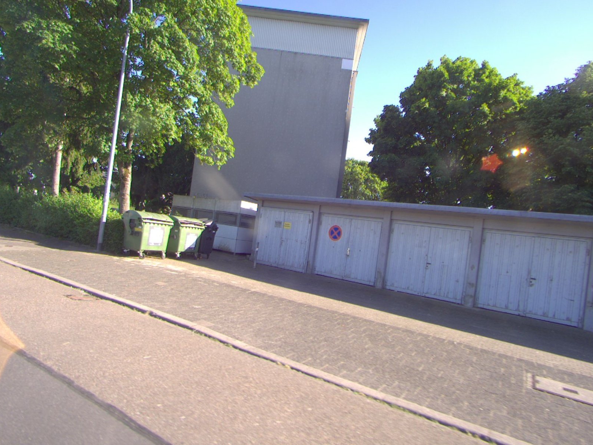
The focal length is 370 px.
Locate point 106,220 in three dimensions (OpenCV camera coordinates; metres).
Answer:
(-6.20, -0.05, 12.03)

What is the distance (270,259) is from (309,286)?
13.6 feet

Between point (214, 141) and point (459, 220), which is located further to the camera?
point (214, 141)

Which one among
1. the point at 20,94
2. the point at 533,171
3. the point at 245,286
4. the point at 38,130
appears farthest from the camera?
the point at 533,171

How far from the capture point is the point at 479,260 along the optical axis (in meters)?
10.7

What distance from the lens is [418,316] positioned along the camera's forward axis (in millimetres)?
8476

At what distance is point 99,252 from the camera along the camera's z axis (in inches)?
464

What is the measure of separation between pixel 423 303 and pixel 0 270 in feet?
34.0

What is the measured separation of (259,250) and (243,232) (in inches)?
64.3

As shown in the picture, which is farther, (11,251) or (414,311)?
(11,251)

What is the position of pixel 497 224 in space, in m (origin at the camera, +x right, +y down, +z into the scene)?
(5.86, 0.06, 10.55)

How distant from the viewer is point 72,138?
797 inches

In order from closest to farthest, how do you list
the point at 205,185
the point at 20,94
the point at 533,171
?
the point at 20,94, the point at 533,171, the point at 205,185

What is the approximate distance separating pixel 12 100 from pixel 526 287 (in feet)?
60.6

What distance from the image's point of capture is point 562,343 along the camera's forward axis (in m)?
7.70

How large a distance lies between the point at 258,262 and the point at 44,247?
7339 mm

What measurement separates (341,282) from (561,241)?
6481 mm

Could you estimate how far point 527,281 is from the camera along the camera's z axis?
33.1ft

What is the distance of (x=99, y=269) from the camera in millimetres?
9257

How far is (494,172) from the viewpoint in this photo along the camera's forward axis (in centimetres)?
2099

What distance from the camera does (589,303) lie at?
915 cm

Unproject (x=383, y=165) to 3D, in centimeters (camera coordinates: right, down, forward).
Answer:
(543, -342, 2295)

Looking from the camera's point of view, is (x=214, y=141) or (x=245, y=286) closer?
(x=245, y=286)
